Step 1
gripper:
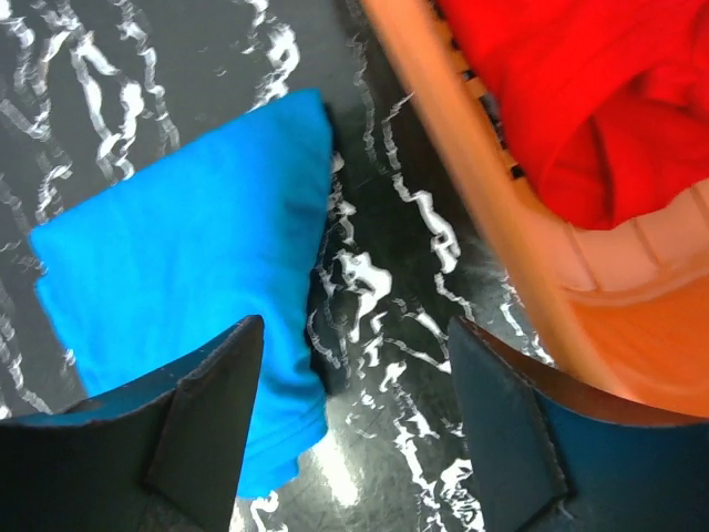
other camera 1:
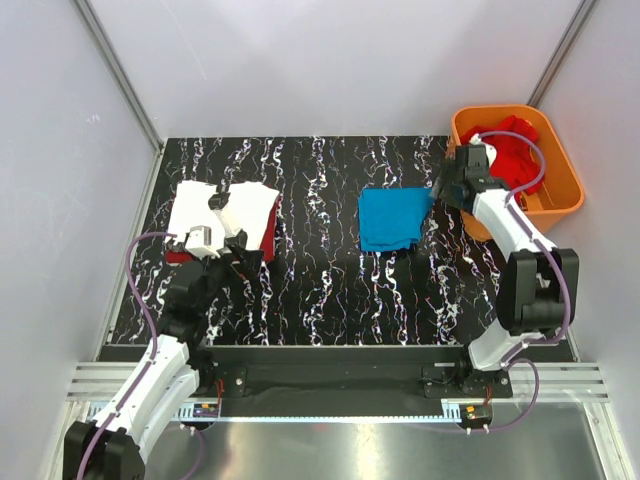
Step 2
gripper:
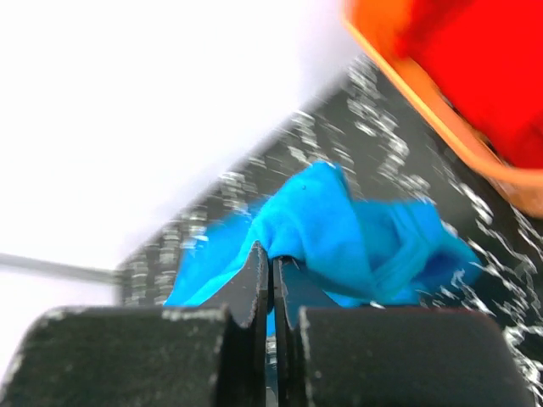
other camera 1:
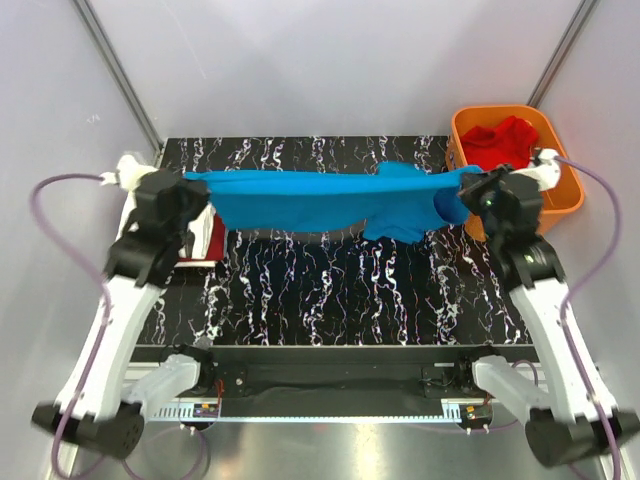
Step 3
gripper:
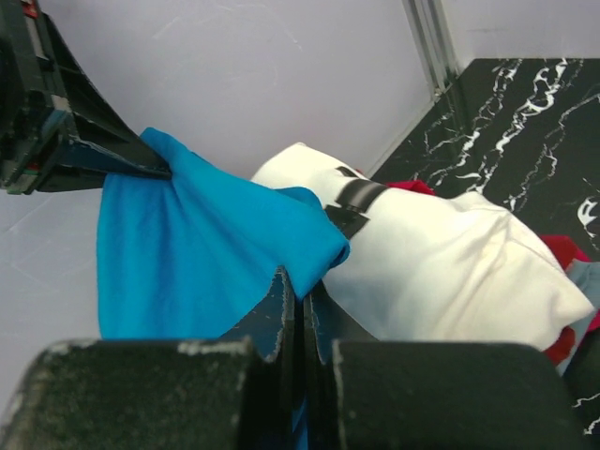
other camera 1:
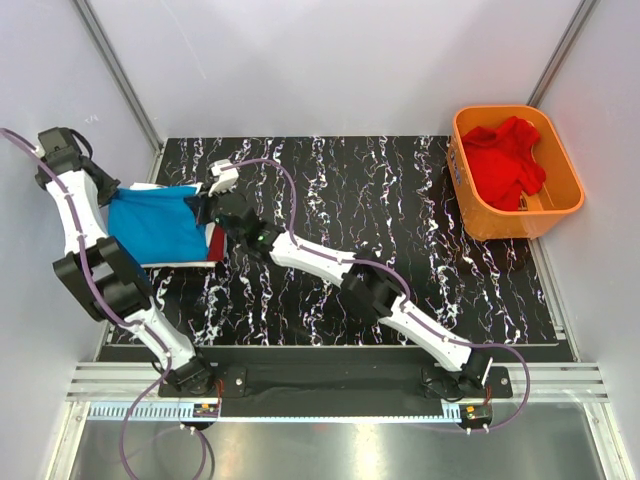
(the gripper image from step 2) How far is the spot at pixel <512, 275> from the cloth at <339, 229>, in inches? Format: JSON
{"result_in": 13.3}
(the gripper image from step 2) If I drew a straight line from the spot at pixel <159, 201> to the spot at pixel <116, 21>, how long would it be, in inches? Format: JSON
{"result_in": 16.6}
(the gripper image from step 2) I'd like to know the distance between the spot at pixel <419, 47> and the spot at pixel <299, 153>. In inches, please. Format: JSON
{"result_in": 10.5}
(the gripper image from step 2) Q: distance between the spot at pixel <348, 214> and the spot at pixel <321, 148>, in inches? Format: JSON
{"result_in": 19.3}
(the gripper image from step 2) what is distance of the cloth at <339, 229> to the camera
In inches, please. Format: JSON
{"result_in": 5.2}
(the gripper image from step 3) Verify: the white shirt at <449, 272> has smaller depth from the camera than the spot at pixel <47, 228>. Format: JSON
{"result": true}
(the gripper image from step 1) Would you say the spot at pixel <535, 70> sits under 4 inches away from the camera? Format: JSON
{"result": false}
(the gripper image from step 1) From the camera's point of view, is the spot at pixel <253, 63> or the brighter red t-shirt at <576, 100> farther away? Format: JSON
{"result": "spot at pixel <253, 63>"}
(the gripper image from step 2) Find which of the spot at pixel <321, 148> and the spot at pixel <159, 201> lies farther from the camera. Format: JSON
{"result": "spot at pixel <159, 201>"}
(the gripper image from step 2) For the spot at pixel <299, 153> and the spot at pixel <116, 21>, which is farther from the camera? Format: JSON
{"result": "spot at pixel <299, 153>"}
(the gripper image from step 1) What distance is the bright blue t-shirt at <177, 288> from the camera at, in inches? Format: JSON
{"result_in": 10.2}
